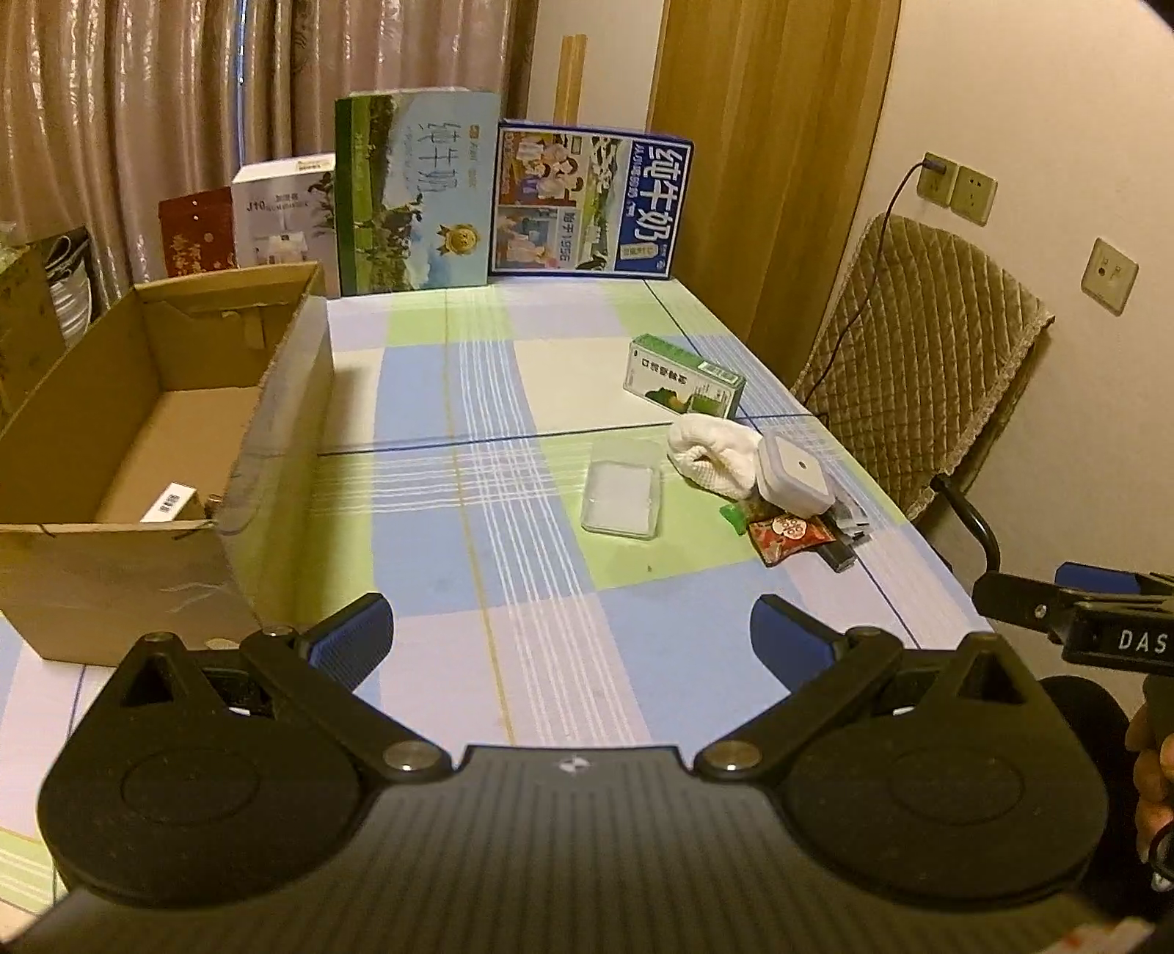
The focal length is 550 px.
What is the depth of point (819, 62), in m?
0.716
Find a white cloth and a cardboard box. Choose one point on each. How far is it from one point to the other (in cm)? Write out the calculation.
White cloth: pixel (715, 452), depth ≈ 43.7 cm
Cardboard box: pixel (670, 376), depth ≈ 52.3 cm
Difference across the image ≈ 7.9 cm
Depth difference = 52.3 - 43.7 = 8.6 cm
Straight-line distance = sqrt(difference across the image^2 + depth difference^2) = sqrt(7.9^2 + 8.6^2) = 11.7 cm
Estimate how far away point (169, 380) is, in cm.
46.3
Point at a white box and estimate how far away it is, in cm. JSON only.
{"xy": [283, 200], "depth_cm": 55.3}
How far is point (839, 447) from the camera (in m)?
0.534
